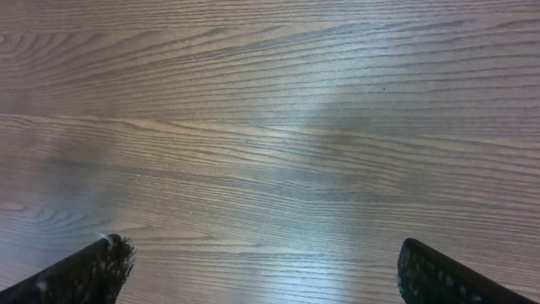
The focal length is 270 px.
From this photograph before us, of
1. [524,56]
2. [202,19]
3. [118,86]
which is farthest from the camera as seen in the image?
[118,86]

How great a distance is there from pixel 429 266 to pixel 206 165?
12.88 inches

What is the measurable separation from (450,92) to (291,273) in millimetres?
294

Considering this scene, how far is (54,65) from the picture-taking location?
412mm

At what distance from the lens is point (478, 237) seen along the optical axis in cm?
30.7

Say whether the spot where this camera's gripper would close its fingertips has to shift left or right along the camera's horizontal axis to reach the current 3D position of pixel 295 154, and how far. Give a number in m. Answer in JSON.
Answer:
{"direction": "right", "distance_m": 0.035}

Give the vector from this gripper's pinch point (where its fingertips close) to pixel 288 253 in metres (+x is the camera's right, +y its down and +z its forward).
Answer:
(0.028, 0.105, 0.275)

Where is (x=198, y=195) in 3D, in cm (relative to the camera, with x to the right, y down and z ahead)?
(-9.8, 6.4, 38.9)

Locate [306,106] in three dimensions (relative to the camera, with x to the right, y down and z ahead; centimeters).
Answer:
(4.7, -5.2, 32.9)

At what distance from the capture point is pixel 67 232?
1.539 feet

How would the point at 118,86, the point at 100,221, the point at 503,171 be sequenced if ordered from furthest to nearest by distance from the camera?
the point at 100,221, the point at 118,86, the point at 503,171

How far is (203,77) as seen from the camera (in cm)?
35.5

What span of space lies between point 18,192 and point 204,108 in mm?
399

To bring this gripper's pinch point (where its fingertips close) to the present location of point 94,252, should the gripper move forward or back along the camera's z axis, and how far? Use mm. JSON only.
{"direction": "back", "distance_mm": 19}

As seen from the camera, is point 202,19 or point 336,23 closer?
point 336,23

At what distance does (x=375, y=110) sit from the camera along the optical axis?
310mm

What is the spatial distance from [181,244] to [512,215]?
419 mm

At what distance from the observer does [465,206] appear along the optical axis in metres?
0.304

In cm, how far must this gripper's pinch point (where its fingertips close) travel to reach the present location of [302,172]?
25.4

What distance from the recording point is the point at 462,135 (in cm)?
29.3

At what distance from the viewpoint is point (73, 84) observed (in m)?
0.409

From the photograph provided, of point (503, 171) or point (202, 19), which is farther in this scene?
point (202, 19)

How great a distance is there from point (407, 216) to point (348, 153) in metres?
0.102

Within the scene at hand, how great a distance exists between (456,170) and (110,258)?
33.7 centimetres

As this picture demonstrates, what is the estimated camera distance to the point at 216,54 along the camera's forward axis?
34.5 centimetres

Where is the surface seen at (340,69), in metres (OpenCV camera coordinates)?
(0.083, -0.092, 0.312)
